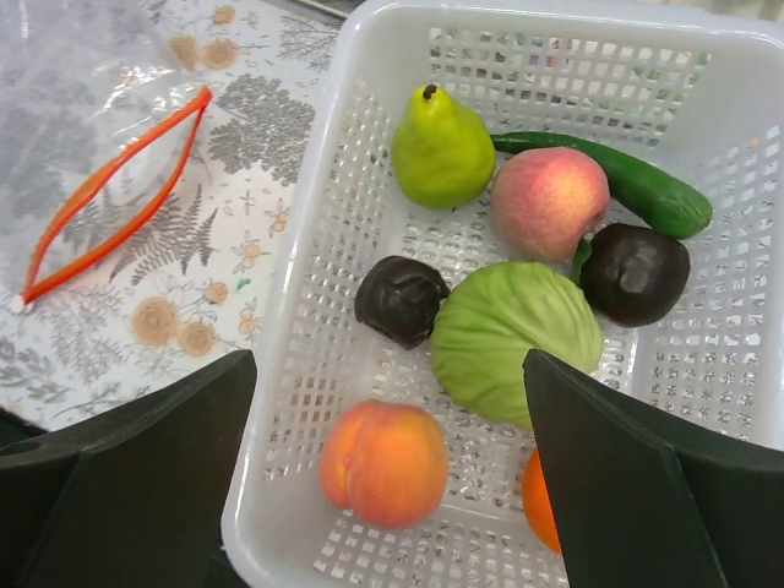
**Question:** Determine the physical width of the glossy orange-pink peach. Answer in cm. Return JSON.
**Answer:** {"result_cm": 7.4}

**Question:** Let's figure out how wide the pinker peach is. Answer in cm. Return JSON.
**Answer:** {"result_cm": 6.7}

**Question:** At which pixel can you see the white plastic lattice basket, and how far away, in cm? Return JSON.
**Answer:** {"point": [308, 245], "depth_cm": 27.7}

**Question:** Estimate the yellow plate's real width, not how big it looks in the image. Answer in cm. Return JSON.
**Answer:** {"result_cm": null}

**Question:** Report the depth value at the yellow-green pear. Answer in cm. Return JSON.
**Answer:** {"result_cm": 29.7}

